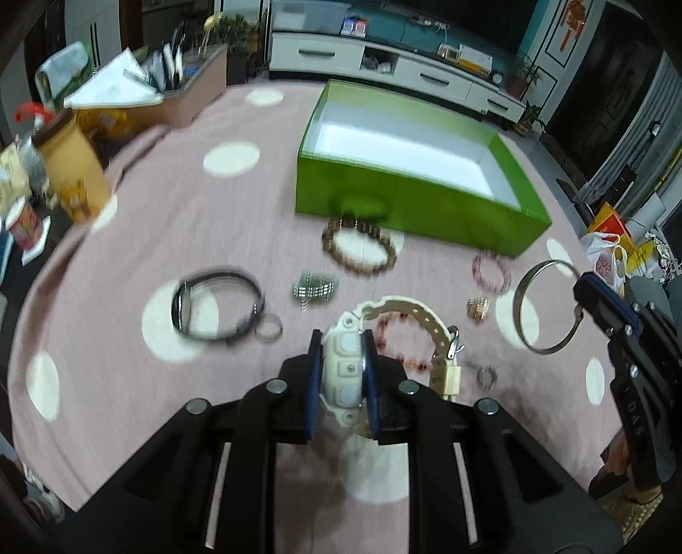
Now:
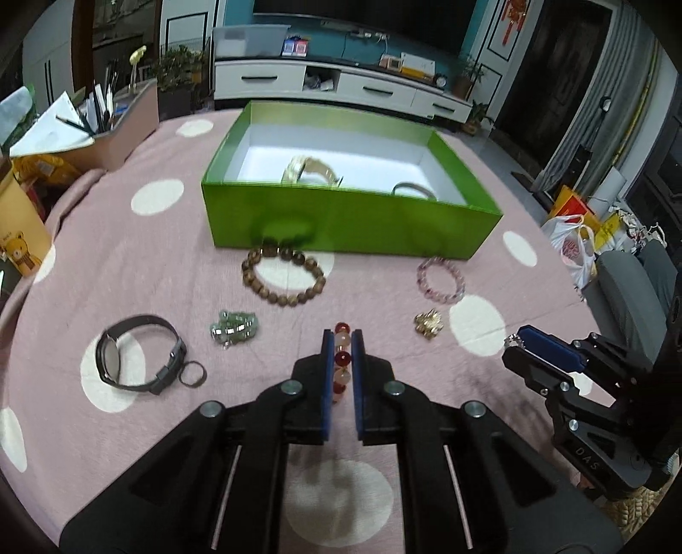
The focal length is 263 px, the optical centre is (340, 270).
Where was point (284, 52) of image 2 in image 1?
[343, 30]
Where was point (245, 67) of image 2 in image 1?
[303, 41]
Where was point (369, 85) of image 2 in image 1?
[426, 73]
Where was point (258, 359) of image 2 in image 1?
[333, 320]
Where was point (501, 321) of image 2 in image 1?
[537, 319]
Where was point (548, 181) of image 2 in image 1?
[591, 195]
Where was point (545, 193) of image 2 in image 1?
[587, 206]
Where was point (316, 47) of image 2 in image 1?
[375, 29]
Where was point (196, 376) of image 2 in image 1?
[272, 332]
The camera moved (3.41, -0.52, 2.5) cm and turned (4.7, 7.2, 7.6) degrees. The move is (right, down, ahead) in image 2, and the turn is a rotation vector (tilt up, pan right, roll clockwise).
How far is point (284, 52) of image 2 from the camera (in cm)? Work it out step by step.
Match in image 1: (343, 30)
Lens distortion: too large to triangulate
Depth ≈ 125.5 cm
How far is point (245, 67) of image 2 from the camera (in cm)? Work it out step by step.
Match in image 1: (303, 41)
Lens distortion: too large to triangulate
Depth ≈ 120.8 cm
